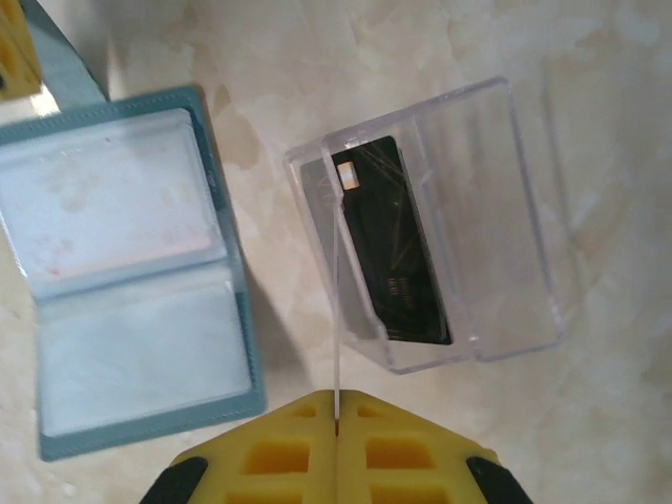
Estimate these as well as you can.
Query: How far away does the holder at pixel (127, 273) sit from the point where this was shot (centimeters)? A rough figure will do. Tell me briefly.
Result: The holder at pixel (127, 273) sits 20 cm from the camera.
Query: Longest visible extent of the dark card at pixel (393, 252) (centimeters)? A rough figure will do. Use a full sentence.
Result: The maximum extent of the dark card at pixel (393, 252) is roughly 9 cm.
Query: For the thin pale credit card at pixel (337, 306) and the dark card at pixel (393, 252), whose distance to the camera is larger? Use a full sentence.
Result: Given the thin pale credit card at pixel (337, 306) and the dark card at pixel (393, 252), the farther one from the lens is the thin pale credit card.
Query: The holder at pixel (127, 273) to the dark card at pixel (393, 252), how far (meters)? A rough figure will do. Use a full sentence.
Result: Measured point to point, the holder at pixel (127, 273) and the dark card at pixel (393, 252) are 0.13 m apart.
